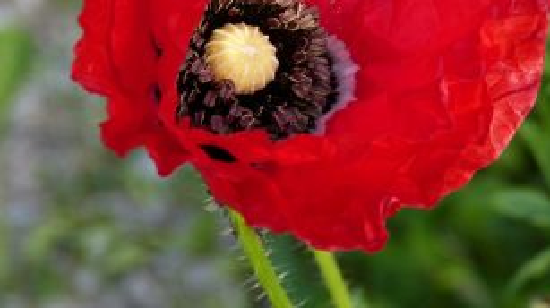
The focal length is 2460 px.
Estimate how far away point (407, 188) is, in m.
0.355
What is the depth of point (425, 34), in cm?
38.2
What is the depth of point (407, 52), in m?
0.388
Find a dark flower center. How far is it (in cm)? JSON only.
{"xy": [246, 43], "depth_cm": 38.4}
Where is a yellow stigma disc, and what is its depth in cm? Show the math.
Position in the image: (242, 58)
Opposite edges: (212, 33), (273, 79)
Size in pixels = sqrt((273 - 212)^2 + (79 - 33)^2) = 76 px
Physical size: about 1.2 cm
Depth = focal length * physical size / size in pixels = 2460 * 1.2 / 76 = 38.8 cm
